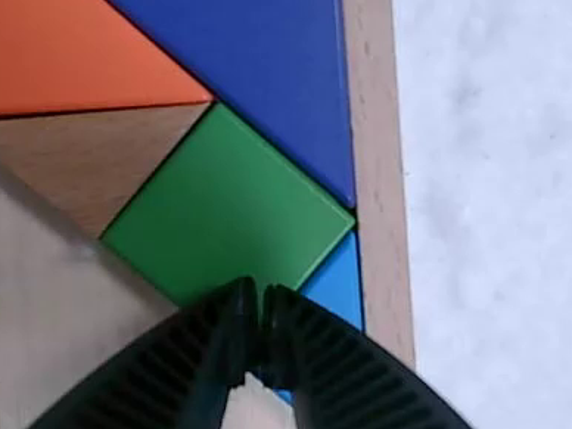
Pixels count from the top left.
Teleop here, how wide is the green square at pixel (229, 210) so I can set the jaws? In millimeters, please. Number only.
36
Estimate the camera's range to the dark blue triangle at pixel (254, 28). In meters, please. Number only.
0.132
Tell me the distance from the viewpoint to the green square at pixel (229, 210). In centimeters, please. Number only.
13.3
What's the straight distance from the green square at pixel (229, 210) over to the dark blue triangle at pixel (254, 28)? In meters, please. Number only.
0.036
